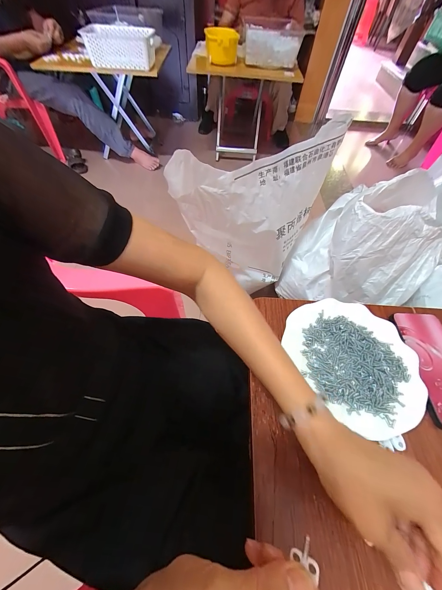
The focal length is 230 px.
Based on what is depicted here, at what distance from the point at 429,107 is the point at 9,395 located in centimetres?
249.6

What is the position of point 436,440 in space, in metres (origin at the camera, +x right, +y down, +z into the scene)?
(0.273, 0.184, 0.288)

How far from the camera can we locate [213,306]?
286 millimetres

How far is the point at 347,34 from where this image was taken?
5.704 feet

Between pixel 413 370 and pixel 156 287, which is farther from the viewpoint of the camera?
pixel 156 287

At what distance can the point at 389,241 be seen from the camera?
1.828ft

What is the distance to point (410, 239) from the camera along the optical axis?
1.842 ft

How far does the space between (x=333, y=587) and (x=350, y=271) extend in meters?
0.58

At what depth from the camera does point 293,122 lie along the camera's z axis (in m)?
2.03

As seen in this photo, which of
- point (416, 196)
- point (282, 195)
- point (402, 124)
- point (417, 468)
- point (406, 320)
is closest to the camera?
point (417, 468)

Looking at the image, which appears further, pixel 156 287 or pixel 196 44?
pixel 196 44

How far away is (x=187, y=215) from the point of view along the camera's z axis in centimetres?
59.6

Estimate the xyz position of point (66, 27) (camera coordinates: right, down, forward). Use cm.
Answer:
(-75.4, -130.5, 110.9)

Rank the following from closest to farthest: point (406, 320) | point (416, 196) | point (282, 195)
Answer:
point (406, 320), point (282, 195), point (416, 196)

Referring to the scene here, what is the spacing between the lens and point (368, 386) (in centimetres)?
30.4

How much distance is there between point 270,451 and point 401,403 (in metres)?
0.18

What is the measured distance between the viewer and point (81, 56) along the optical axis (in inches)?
44.72

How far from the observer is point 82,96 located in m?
1.22

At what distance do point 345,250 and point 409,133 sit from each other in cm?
229.6

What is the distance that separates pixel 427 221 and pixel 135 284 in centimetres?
68.8

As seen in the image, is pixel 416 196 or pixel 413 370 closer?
pixel 413 370

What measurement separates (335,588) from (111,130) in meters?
1.83

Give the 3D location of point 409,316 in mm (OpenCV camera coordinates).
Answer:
(309, 35, 372)
